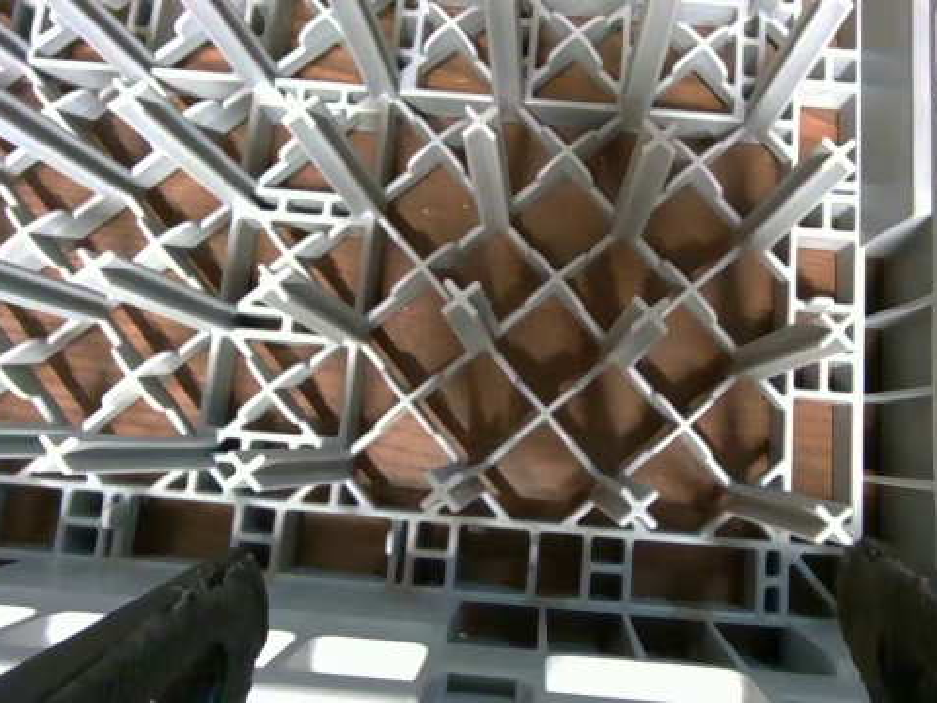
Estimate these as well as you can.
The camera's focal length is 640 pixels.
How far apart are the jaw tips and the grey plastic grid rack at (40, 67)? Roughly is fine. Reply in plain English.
roughly 324mm
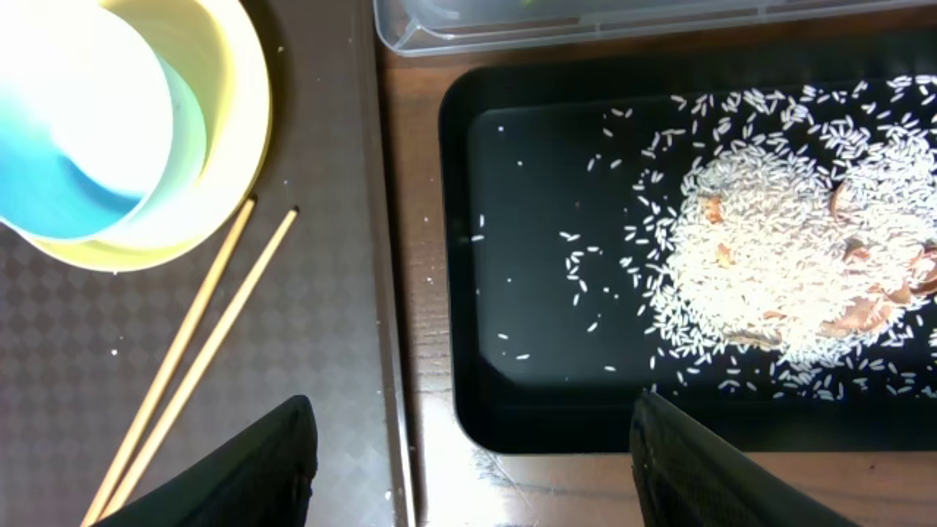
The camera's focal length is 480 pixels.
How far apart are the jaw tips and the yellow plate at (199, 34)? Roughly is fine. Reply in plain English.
roughly 288mm
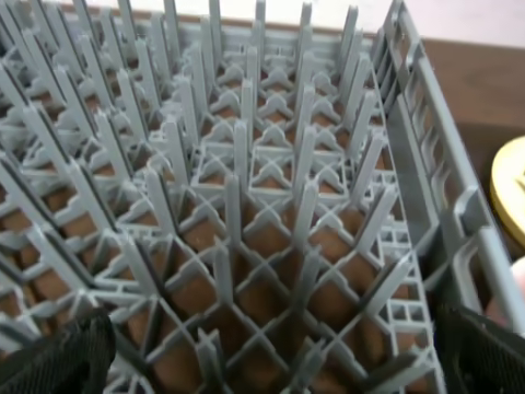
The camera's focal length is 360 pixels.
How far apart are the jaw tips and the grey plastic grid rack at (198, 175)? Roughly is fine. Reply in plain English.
roughly 258mm
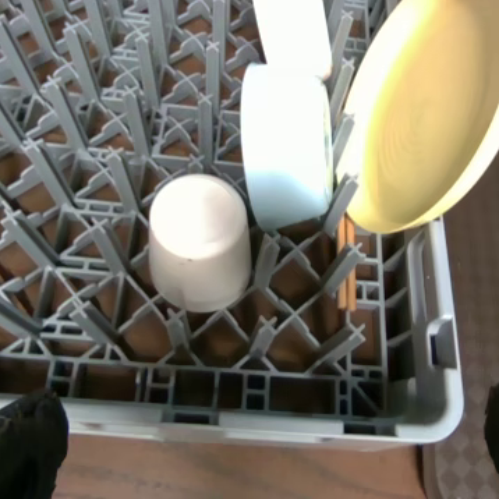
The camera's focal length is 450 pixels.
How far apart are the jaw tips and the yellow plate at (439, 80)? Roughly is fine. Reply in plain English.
roughly 292mm
